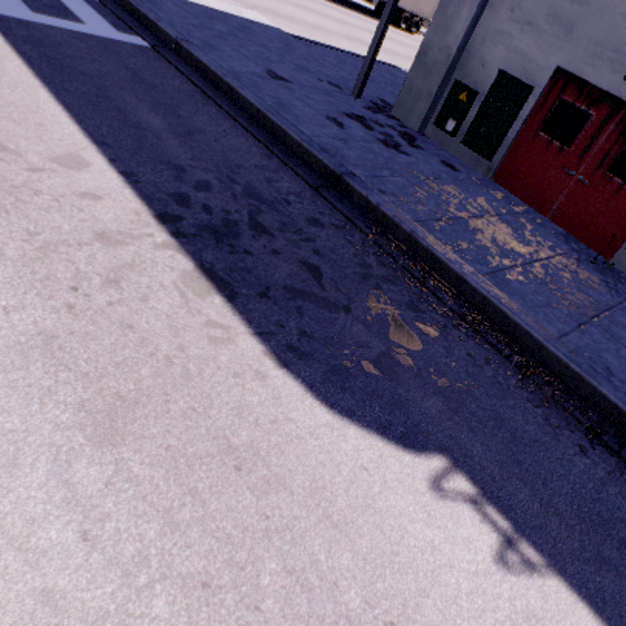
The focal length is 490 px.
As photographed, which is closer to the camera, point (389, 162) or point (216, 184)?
point (216, 184)

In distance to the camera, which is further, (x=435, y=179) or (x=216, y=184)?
(x=435, y=179)

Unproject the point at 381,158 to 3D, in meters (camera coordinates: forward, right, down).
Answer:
(8.72, 1.24, -2.73)

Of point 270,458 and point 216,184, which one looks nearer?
point 270,458

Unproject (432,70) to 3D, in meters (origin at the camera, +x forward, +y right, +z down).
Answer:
(10.73, 2.65, -5.29)

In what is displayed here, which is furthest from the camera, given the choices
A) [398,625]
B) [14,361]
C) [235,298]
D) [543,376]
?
[543,376]

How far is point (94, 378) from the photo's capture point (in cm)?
338

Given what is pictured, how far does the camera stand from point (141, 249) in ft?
15.3

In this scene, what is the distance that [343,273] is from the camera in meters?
5.63

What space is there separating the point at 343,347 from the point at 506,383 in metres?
1.88

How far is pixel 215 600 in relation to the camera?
2554 millimetres

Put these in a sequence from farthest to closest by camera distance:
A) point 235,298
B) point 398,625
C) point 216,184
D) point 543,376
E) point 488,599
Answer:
point 216,184, point 543,376, point 235,298, point 488,599, point 398,625

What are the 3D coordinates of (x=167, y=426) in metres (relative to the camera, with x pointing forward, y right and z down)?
(3.27, -0.94, 0.74)

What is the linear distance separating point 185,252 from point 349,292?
1731 millimetres

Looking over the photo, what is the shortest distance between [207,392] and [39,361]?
1083mm

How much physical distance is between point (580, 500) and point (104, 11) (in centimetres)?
1174

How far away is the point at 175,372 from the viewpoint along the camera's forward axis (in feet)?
12.0

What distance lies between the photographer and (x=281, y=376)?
3990 mm

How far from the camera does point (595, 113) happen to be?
29.0 ft

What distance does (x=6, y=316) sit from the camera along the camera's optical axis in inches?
139

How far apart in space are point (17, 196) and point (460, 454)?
4.47 metres

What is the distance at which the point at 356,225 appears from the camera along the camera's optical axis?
22.0 ft

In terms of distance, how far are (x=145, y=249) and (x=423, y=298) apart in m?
3.12
